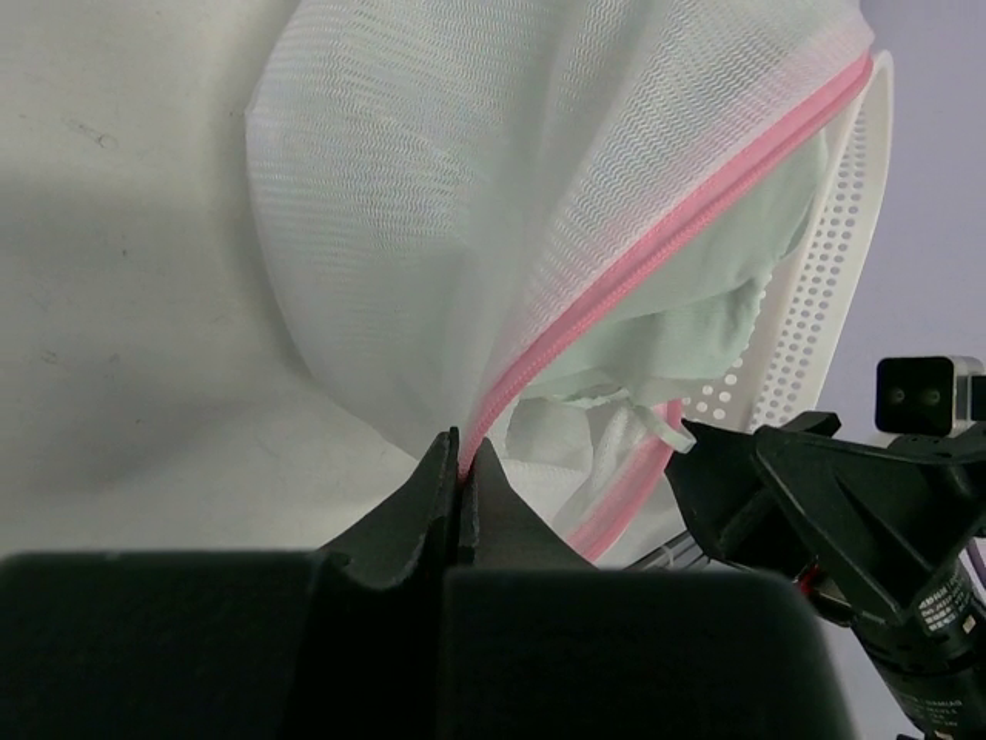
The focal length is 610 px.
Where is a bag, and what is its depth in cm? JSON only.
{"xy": [484, 178], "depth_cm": 13.5}
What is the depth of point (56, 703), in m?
0.029
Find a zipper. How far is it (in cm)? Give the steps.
Pixel: (823, 107)
Opposite edges: (466, 440), (861, 57)
Span in the image = √((861 − 466)² + (440 − 57)²) = 550 px
Real span ≈ 11.2 cm
Depth = focal length × real span ÷ span in the image = 610 × 11.2 ÷ 550 = 12.4 cm
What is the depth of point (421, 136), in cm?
14.0
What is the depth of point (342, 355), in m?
0.172
